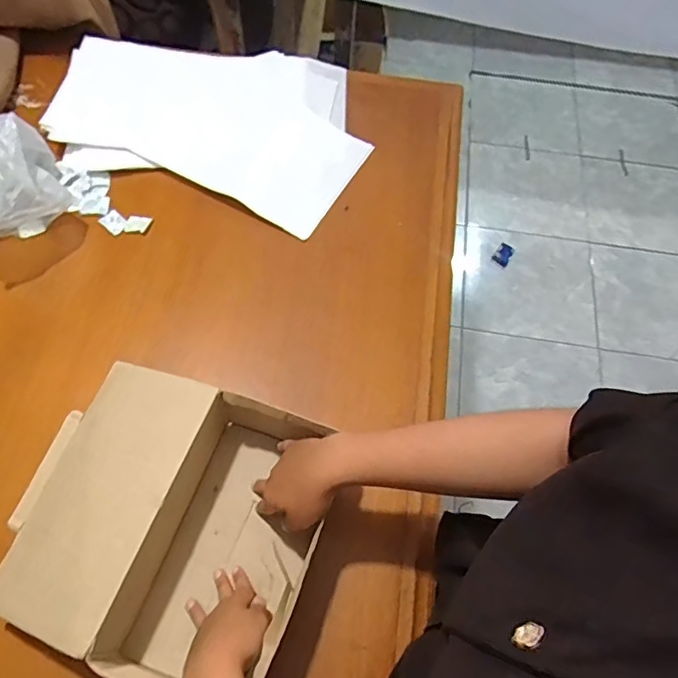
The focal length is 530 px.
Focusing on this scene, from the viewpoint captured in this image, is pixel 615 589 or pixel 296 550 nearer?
pixel 615 589

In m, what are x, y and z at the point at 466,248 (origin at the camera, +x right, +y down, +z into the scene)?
(0.383, -0.266, 1.668)

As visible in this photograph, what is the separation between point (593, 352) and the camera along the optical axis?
1.51m

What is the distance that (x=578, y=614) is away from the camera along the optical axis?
0.24 meters

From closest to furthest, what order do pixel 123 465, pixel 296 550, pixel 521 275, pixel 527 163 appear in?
pixel 123 465, pixel 296 550, pixel 521 275, pixel 527 163

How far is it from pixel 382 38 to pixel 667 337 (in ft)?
4.20

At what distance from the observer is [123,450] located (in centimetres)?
51.0

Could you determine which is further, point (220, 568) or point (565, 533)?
point (220, 568)

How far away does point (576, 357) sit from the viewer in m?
1.50

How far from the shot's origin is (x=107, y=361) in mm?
646

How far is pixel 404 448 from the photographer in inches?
17.05

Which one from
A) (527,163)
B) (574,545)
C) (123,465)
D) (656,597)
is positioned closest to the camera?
(656,597)

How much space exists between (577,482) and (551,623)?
2.80 inches

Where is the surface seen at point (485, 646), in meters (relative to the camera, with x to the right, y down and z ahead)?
(0.073, 0.154, 0.258)

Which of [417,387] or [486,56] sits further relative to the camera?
[486,56]

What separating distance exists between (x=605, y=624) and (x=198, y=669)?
0.30m

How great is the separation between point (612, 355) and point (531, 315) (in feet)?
0.79

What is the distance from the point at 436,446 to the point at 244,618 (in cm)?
21.8

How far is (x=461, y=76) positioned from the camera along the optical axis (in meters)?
2.08

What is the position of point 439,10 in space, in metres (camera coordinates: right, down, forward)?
(0.197, -0.651, 1.136)

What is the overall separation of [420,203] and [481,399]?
0.78 m

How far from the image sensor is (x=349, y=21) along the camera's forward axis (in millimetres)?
1522

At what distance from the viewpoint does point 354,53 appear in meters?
1.89
